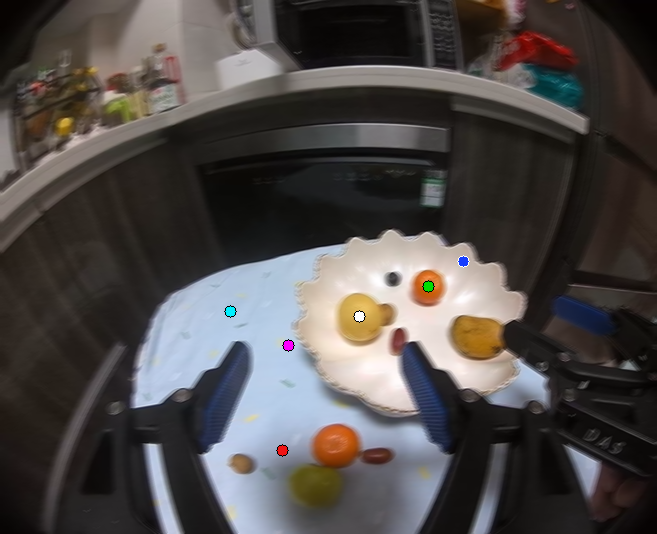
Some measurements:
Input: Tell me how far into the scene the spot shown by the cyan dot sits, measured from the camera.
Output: 37 cm
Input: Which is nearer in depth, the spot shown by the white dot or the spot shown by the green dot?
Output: the spot shown by the white dot
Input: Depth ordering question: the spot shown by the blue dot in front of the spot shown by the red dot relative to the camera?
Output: nope
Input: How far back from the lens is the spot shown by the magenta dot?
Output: 32 cm
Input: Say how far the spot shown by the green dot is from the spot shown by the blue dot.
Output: 8 cm
